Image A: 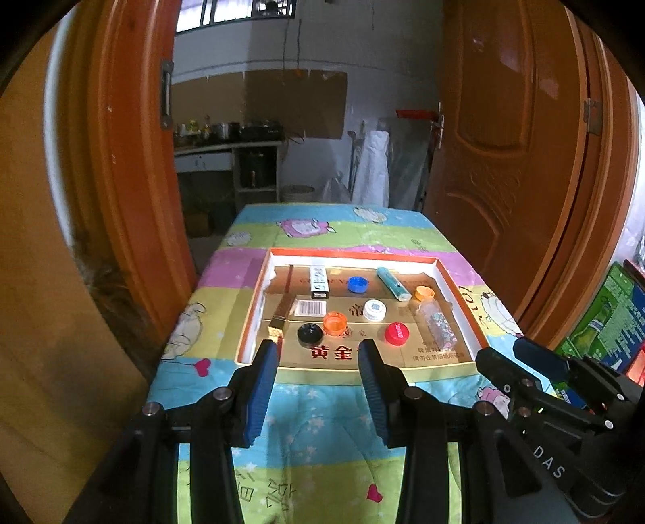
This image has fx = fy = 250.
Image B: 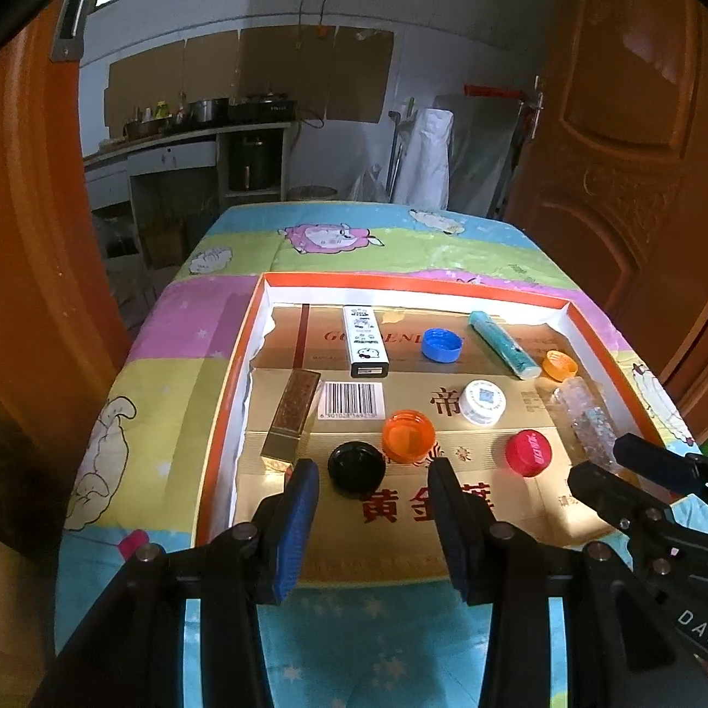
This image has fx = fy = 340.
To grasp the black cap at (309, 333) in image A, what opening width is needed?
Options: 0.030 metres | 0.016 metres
0.030 metres
